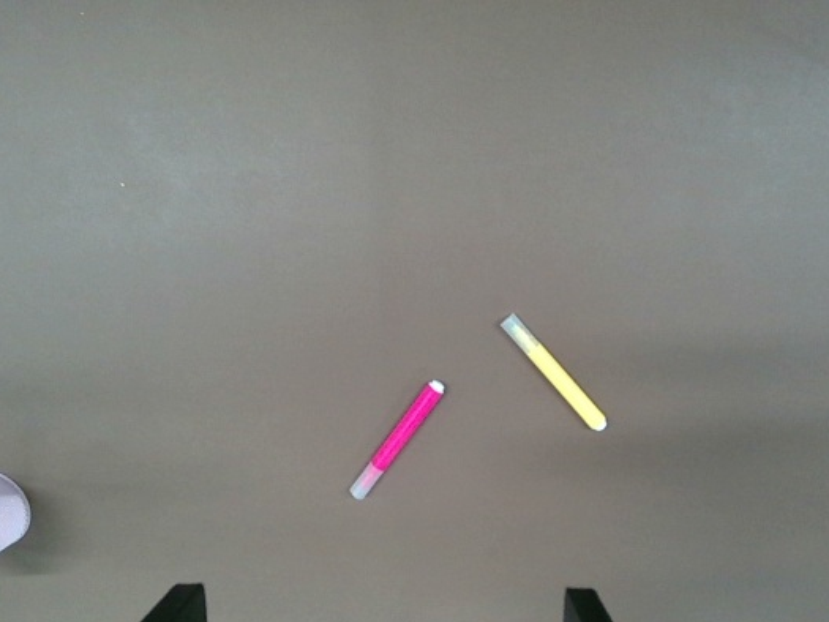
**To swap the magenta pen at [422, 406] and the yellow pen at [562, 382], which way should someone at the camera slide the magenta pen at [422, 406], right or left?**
Right

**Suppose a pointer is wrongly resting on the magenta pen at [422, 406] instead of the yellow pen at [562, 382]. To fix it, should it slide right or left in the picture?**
Right

